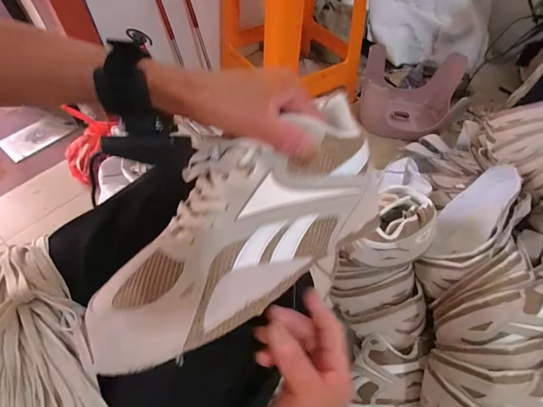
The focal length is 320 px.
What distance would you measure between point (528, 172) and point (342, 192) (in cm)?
55.0

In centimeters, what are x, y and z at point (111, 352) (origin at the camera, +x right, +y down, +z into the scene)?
(-10.5, 9.8, 20.7)

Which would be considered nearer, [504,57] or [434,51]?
[504,57]

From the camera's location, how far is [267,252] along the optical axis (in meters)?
0.228

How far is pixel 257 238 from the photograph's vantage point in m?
0.226

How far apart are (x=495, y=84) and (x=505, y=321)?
0.994 m

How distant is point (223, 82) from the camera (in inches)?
8.41

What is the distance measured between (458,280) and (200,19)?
103.7cm

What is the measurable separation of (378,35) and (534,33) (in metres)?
0.464

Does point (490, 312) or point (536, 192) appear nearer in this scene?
point (490, 312)

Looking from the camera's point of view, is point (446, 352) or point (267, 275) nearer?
point (267, 275)

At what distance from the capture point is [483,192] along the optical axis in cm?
64.2

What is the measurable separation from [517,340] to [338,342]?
1.086ft

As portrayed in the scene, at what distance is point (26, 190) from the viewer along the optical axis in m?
0.830

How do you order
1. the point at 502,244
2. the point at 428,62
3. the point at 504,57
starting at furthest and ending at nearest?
the point at 428,62, the point at 504,57, the point at 502,244

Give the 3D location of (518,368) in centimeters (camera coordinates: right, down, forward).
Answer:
(30.6, 20.5, 39.3)

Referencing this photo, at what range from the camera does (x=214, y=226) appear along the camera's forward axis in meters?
0.227

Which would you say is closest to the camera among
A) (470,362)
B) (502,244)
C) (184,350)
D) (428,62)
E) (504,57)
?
(184,350)

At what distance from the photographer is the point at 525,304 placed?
43.0 centimetres

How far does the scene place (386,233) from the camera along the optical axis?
1.759 ft

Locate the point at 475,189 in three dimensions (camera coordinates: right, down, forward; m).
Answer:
(0.422, -0.028, 0.653)

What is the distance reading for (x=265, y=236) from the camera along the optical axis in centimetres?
22.7

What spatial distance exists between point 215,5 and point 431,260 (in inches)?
37.27
